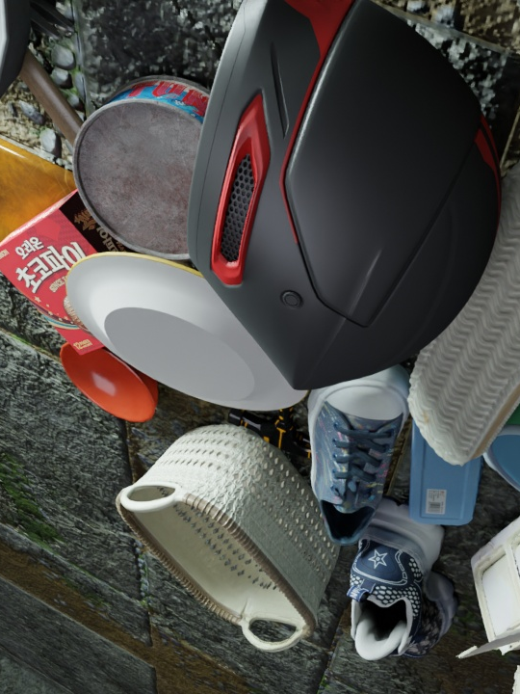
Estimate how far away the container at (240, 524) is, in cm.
96.3
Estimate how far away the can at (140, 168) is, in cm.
65.4
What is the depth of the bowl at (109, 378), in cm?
96.0
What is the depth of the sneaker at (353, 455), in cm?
78.9
